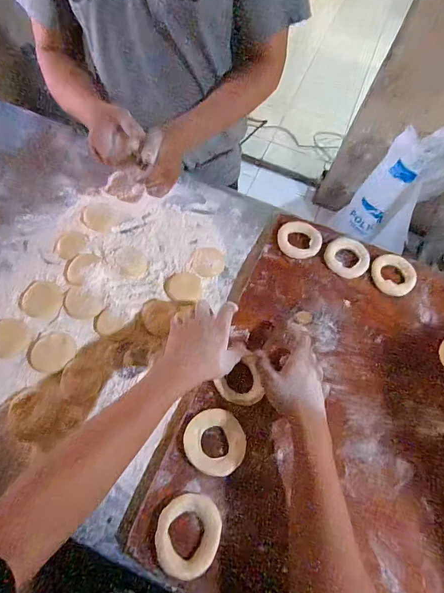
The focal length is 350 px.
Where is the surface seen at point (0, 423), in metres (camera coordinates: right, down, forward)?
(-0.307, 0.175, 0.480)

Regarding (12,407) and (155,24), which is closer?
(12,407)

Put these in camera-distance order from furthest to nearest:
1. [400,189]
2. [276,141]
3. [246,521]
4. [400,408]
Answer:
[276,141] > [400,189] > [400,408] > [246,521]

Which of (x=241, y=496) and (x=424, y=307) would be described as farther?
(x=424, y=307)

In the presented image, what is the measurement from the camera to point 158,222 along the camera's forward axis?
2.298 feet

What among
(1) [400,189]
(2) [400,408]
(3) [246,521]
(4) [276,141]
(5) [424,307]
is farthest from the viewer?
(4) [276,141]

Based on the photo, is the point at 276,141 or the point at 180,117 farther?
the point at 276,141

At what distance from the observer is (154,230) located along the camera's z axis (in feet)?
2.25

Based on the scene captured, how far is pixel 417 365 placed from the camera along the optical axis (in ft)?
1.96

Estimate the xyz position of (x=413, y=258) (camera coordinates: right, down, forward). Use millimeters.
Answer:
(1005, -201, 1906)

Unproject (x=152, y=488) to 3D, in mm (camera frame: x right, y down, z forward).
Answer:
(-91, 249, 461)

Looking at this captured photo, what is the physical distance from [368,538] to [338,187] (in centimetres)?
180.7

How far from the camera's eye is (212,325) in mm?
477

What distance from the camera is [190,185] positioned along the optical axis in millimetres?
760

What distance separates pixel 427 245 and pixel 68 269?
1.83 meters

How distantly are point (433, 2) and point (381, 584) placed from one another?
6.058 feet

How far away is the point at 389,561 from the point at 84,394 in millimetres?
454

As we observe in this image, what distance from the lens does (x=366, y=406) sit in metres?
0.55

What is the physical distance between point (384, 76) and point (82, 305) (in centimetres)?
171.6

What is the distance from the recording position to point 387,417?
54.8 cm

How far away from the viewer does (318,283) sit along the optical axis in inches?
25.70

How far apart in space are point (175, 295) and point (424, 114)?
1565 millimetres

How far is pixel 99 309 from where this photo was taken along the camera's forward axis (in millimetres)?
583
